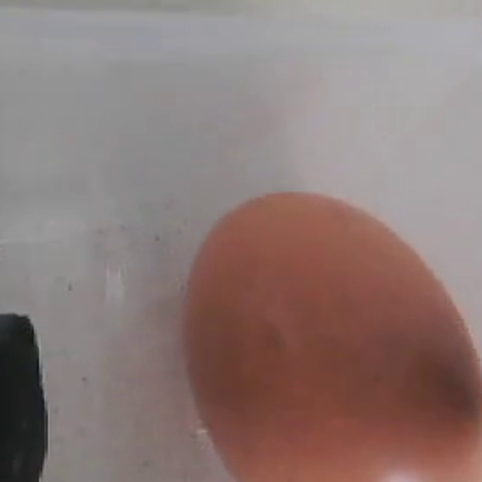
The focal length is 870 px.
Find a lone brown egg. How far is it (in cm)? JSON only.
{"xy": [337, 376], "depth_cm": 11.8}
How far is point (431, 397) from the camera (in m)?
0.120
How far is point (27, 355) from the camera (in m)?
0.112
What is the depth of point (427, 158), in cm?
20.7
